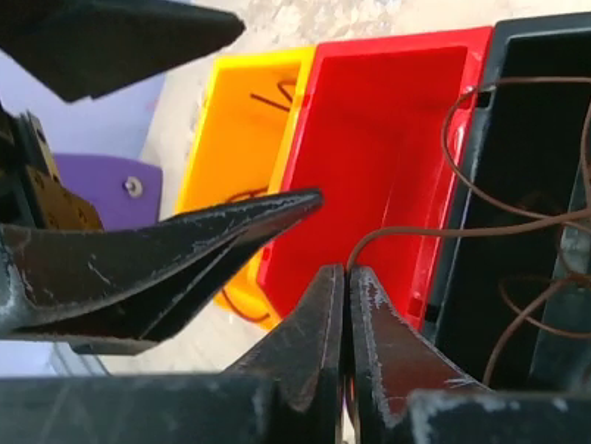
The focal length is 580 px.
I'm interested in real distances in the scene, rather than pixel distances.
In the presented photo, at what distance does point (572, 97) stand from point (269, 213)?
15.2cm

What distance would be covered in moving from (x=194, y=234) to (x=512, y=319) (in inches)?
6.07

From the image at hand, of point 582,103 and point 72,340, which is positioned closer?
point 72,340

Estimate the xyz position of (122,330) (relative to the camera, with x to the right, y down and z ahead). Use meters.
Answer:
(-0.051, 0.032, 0.179)

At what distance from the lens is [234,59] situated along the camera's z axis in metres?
0.405

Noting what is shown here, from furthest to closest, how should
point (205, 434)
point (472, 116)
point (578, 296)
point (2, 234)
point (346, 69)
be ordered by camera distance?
1. point (346, 69)
2. point (578, 296)
3. point (472, 116)
4. point (2, 234)
5. point (205, 434)

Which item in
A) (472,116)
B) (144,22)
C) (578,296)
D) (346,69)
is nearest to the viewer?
(144,22)

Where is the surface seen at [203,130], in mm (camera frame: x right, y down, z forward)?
(-66, -67, 428)

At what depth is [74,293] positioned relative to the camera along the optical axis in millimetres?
137

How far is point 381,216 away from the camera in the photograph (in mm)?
364

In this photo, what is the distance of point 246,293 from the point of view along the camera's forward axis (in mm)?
403

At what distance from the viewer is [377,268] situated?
361 millimetres

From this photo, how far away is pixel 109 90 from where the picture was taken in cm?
23.9

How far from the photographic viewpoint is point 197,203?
438 mm

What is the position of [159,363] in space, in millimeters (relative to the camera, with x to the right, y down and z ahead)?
(-127, 134, 564)

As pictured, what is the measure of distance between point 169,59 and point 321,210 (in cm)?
13.5

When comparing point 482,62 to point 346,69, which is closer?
point 482,62

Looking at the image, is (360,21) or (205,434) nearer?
(205,434)

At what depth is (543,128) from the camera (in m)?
0.245

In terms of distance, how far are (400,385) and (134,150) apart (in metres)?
0.728

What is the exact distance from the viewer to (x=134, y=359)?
60.4cm

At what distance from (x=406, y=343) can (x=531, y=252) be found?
18.6cm

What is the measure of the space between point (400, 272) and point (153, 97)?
1.670 ft
